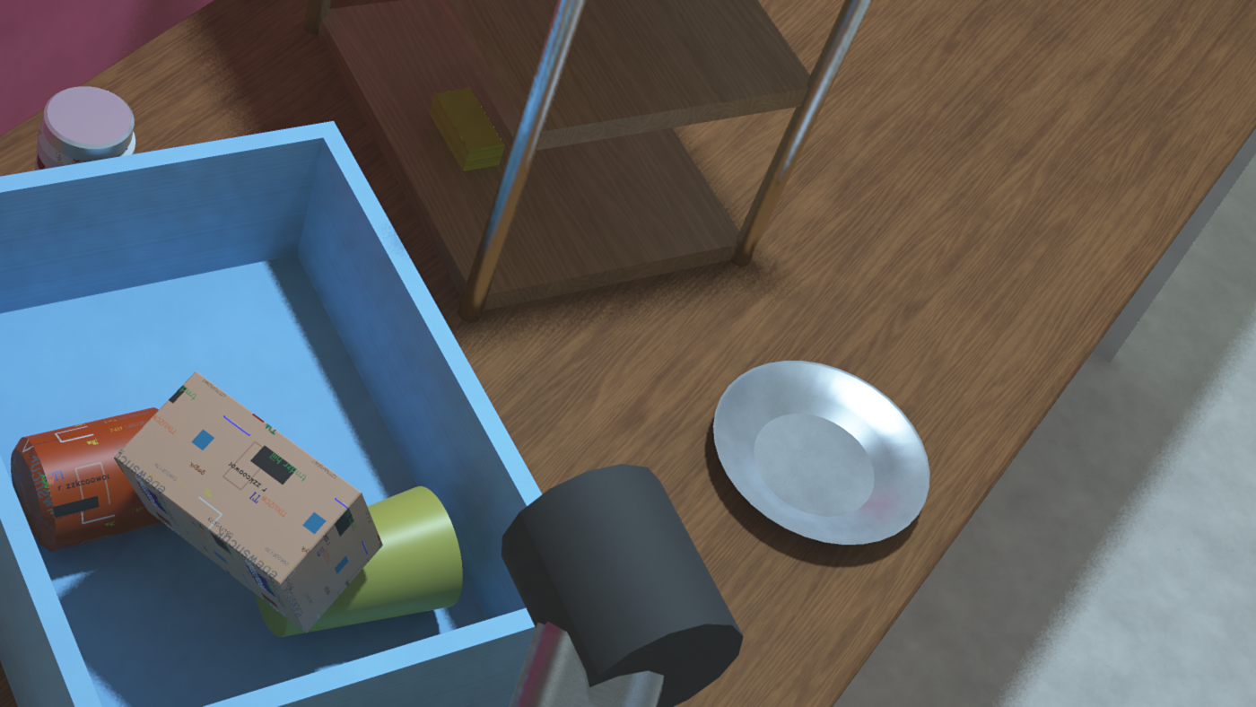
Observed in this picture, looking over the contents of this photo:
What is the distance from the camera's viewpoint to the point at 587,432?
1436 millimetres

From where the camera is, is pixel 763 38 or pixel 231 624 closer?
pixel 231 624

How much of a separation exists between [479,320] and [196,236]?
20.8 cm

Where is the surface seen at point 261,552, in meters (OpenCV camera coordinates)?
(-0.200, 0.108, 1.136)

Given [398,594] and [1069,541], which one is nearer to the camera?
[398,594]

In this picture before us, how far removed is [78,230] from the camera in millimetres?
1334

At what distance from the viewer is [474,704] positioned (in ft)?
4.01

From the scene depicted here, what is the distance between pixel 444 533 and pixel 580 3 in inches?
12.96

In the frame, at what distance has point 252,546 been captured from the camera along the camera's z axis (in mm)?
1138

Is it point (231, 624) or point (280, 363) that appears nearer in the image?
point (231, 624)

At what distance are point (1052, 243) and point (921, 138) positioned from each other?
0.462 ft

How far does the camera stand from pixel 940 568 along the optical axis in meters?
2.34

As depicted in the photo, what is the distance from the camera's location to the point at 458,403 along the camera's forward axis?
50.46 inches

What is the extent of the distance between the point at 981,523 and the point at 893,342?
2.880ft

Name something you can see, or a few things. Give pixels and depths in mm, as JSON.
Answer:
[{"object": "plate", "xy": [821, 452], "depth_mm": 1477}, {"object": "box", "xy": [250, 501], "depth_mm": 1150}]

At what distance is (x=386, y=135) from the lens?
154.2 centimetres

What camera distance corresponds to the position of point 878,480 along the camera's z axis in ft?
4.83

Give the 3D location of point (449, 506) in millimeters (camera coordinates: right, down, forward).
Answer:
(-113, 97, 1326)
